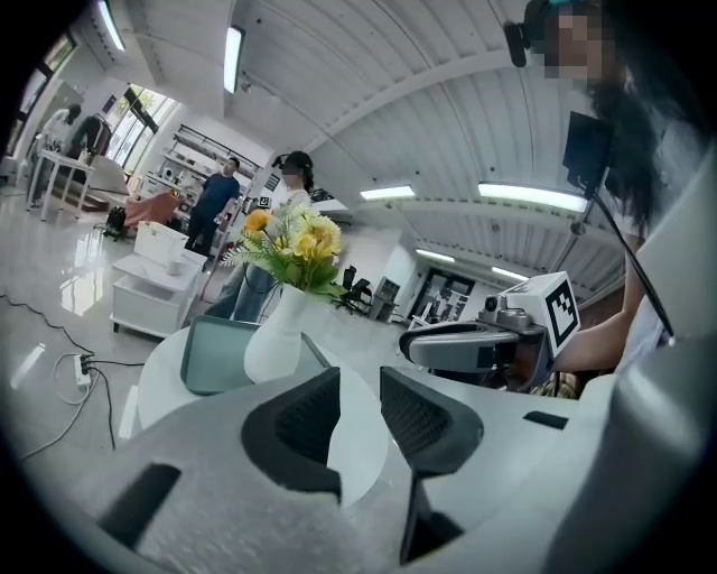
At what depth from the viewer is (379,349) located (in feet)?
9.207

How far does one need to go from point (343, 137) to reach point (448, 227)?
9.095 feet

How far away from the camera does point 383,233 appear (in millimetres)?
4919

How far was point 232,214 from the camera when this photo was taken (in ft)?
8.164

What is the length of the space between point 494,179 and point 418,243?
3256mm

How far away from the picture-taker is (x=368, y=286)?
483.6 cm

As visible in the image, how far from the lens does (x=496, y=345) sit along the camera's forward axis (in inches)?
4.62

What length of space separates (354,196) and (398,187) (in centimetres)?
206.8

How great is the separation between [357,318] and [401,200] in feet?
9.469

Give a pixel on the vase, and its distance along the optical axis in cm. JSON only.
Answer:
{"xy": [275, 338], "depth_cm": 25.9}

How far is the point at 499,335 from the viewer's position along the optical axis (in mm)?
123

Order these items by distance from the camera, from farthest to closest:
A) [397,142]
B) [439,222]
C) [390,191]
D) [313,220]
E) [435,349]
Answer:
[439,222]
[390,191]
[397,142]
[313,220]
[435,349]

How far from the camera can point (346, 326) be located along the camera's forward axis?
3175 millimetres

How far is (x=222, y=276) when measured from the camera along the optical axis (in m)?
2.200

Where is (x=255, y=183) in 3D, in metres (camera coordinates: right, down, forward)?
(-2.082, -2.130, 2.836)

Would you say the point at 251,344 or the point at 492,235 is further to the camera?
the point at 492,235

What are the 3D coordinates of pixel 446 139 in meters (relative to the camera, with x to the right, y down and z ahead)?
(1.037, -1.739, 1.477)

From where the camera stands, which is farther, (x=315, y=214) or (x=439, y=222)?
(x=439, y=222)

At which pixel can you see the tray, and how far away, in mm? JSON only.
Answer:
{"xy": [219, 353], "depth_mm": 274}
